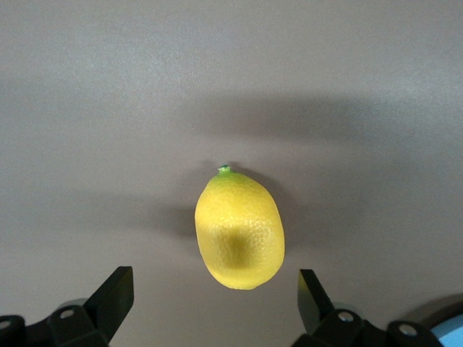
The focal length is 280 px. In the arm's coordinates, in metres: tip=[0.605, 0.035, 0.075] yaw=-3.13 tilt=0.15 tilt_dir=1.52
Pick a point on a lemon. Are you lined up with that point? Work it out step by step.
Lemon: at (239, 228)
Spot straight below the gripper: (218, 261)
Gap right in the image ≈ 0.014 m
Gap up in the image ≈ 0.023 m
Image right, in the arm's axes = (cos(yaw), sin(yaw)) = (cos(-3.13), sin(-3.13)) = (-1.000, -0.012)
Image up, in the arm's axes = (-sin(yaw), cos(yaw)) = (0.012, -1.000)
Move = gap right × image right + gap up × image up = 0.014 × (-1.000, -0.012) + 0.023 × (0.012, -1.000) = (-0.014, -0.023) m
Goal = tip + move = (0.605, 0.035) + (-0.014, -0.023) = (0.591, 0.012) m
Distance to move = √((-0.014)² + (-0.023)²) = 0.027 m
Lined up (within 0.02 m)? 0.027 ≥ 0.02, so no
